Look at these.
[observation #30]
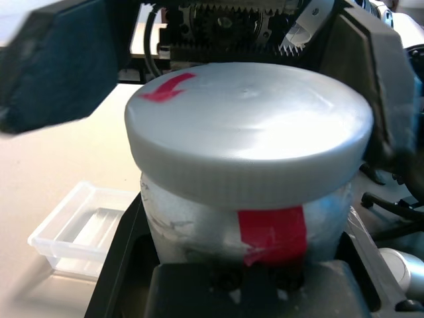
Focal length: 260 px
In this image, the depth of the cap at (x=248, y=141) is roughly 53 mm.
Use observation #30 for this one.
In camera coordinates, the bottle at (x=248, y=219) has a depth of 57 mm.
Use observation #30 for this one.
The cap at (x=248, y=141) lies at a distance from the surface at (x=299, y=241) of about 28 mm.
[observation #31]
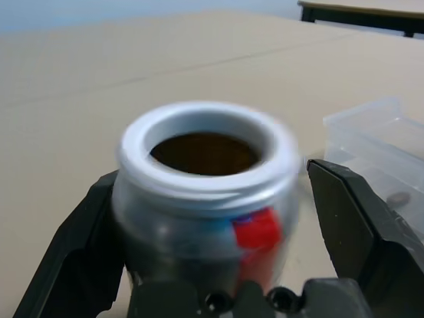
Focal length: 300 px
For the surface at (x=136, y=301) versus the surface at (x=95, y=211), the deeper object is the surface at (x=95, y=211).
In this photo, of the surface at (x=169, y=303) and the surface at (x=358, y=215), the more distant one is the surface at (x=358, y=215).
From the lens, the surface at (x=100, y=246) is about 83 mm away.
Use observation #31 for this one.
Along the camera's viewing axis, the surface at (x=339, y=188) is 100 mm out.
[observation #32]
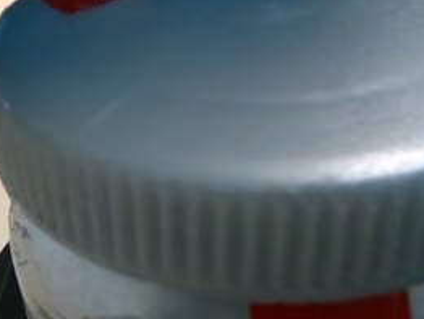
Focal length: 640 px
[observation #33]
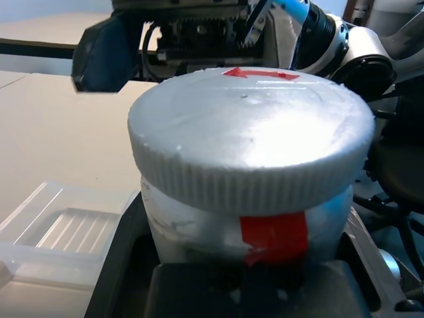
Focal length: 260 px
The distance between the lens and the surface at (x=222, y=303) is 55 mm.
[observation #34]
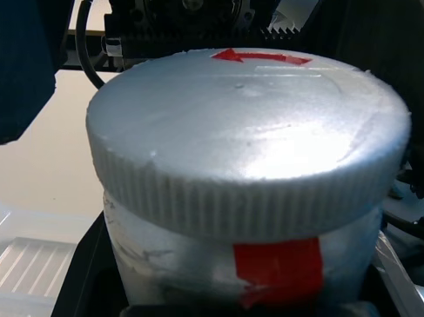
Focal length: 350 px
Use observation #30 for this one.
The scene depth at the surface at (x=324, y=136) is 53 mm.
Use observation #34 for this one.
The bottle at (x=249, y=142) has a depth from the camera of 55 mm.
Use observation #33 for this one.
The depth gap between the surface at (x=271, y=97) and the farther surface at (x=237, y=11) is 88 mm.
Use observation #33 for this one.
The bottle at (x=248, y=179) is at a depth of 49 mm.
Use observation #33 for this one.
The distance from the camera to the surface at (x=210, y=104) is 67 mm.
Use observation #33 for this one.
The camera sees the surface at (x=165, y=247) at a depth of 70 mm.
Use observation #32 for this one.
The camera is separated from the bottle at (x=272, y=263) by 55 mm.
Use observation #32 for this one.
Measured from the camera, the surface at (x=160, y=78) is 62 mm away.
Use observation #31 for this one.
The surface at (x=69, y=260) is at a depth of 75 mm.
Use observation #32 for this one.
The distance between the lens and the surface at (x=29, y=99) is 61 mm.
